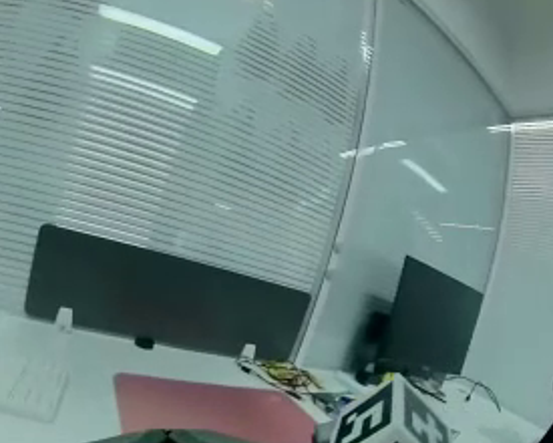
Compare the depth of the mat at x=214, y=411 and point x=336, y=228; which is closer to the camera?
The mat at x=214, y=411
From the mat at x=214, y=411, how far is point x=403, y=53? Answer in mm.
Approx. 1436 mm
need distance point x=210, y=51 to point x=228, y=13
Answer in mm.
Approx. 151 mm
Please compute the straight-line distance between point x=232, y=39 and point x=284, y=278. Answer in mm.
Approx. 717 mm
Depth-wise, which is further back, point x=210, y=51 or point x=109, y=212?
Point x=210, y=51
Estimate depth: point x=284, y=278. Answer in mm.
Approx. 951 mm
Please compare point x=232, y=39 and point x=403, y=53 and say which is nearer to the camera.
Point x=232, y=39
quick q: point x=228, y=13 under 400 mm from the cam? (yes/no)
No
